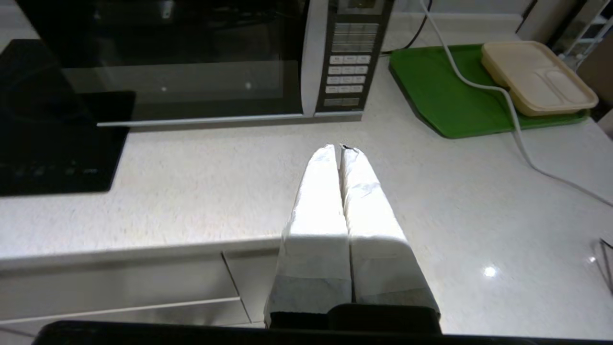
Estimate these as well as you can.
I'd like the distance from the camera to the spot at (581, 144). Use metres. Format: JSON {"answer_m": 0.628}
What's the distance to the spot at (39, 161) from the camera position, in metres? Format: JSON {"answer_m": 0.514}
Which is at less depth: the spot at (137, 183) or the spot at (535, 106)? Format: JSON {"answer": "spot at (137, 183)"}
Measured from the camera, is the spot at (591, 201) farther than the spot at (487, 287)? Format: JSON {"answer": true}
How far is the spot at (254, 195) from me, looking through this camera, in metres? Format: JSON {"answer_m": 0.509}
